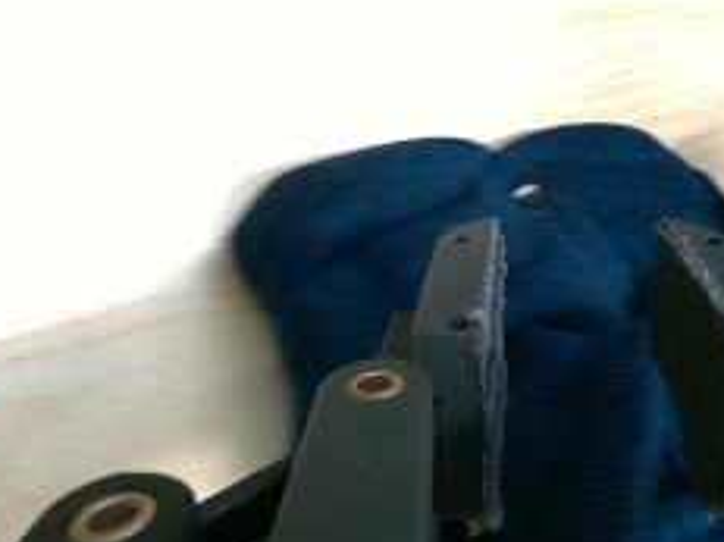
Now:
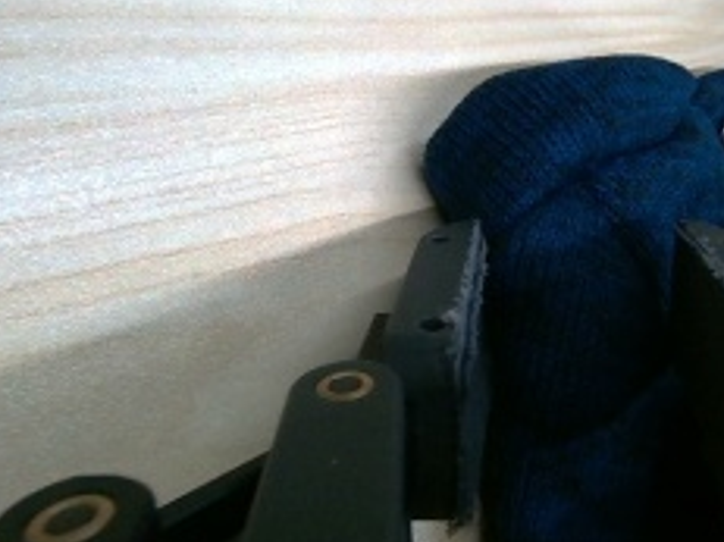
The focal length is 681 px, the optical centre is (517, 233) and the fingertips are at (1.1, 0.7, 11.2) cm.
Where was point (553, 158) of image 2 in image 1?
[320, 236]
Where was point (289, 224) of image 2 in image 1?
[105, 310]
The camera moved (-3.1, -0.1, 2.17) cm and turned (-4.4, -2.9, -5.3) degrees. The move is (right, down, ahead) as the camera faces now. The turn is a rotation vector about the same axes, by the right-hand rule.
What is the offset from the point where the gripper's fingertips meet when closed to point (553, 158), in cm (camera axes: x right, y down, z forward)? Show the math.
Match in image 1: (320, 236)
Lens distortion: small
Without the rotation = (320, 236) rotated by (4.4, 2.9, 5.3) degrees = (359, 168)
Parallax in x = 359 - 553 = -194 px
Pixels from centre = 359 - 517 = -158 px
Depth = (focal length * move right - pixels from centre * move ahead) / parallax = (681 * (-3.1) - (-158) * 2.17) / (-194) = (-2111.1 - (-342.86)) / (-194) = -1768.24 / (-194) = 9.1 cm
Right of the camera = (x - centre x) * depth / focal length = (553 - 517) * 9.1 / 681 = 0.5 cm
Down from the camera = (y - centre y) * depth / focal length = (158 - 233) * 9.1 / 681 = -1.0 cm
Offset = (right, down, depth) - fingertips = (0.5, -1.0, 9.1) - (1.1, 0.7, 11.2) = (-0.6, -1.7, -2.1) cm
Between the fingers? no
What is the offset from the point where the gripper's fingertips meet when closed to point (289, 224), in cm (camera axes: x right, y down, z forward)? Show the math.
Match in image 1: (105, 310)
Lens distortion: small
Without the rotation = (105, 310) rotated by (4.4, 2.9, 5.3) degrees = (149, 220)
Parallax in x = 149 - 289 = -140 px
Pixels from centre = 149 - 517 = -368 px
Depth = (focal length * move right - pixels from centre * move ahead) / parallax = (681 * (-3.1) - (-368) * 2.17) / (-140) = (-2111.1 - (-798.56)) / (-140) = -1312.54 / (-140) = 9.4 cm
Right of the camera = (x - centre x) * depth / focal length = (289 - 517) * 9.4 / 681 = -3.1 cm
Down from the camera = (y - centre y) * depth / focal length = (224 - 233) * 9.4 / 681 = -0.1 cm
Offset = (right, down, depth) - fingertips = (-3.1, -0.1, 9.4) - (1.1, 0.7, 11.2) = (-4.2, -0.8, -1.8) cm
Between the fingers? maybe
